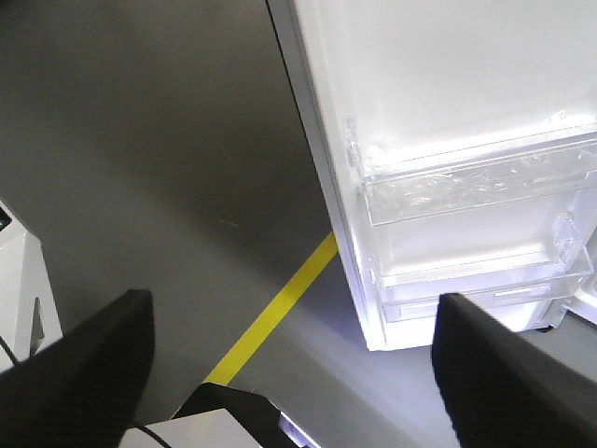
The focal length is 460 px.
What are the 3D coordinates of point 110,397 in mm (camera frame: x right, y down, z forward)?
(-38, 38, 94)

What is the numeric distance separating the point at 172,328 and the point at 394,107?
100.4cm

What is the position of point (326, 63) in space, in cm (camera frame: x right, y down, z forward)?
(2.5, -13.1, 40.9)

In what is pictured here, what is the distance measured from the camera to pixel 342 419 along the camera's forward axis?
103.6cm

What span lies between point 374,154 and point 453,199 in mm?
100

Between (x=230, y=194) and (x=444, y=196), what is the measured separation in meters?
1.043

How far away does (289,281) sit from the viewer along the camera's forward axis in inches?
49.37

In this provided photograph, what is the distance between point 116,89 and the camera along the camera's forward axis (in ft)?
6.015

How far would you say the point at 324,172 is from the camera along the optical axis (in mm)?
513

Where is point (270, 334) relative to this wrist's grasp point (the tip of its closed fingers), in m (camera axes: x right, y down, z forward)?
(-0.072, 0.285, 1.054)

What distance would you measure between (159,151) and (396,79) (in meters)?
1.343

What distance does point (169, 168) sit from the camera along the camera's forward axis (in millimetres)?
1586

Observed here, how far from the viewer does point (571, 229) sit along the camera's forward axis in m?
0.600

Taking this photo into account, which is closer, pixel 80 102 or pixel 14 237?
pixel 14 237

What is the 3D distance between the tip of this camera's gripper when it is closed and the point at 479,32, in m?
0.364

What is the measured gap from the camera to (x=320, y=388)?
1.079 meters

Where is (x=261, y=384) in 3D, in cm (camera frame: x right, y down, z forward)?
(-8.9, 41.8, 111.7)

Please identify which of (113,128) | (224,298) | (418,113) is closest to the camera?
(418,113)

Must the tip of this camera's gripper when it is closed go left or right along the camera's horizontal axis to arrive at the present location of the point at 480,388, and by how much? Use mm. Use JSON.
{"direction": "right", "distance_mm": 37}

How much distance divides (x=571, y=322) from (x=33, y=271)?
106.0 centimetres

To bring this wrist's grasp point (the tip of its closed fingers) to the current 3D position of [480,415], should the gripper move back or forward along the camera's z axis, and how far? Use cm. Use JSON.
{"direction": "back", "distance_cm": 2.7}

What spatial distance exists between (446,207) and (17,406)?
480mm

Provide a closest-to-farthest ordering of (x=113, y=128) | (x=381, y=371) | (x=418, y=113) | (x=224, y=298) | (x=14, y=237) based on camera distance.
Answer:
(x=418, y=113) → (x=14, y=237) → (x=381, y=371) → (x=224, y=298) → (x=113, y=128)

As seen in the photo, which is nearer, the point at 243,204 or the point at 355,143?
the point at 355,143

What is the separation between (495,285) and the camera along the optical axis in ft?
2.421

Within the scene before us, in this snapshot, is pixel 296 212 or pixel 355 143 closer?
pixel 355 143

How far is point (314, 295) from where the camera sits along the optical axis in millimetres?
1209
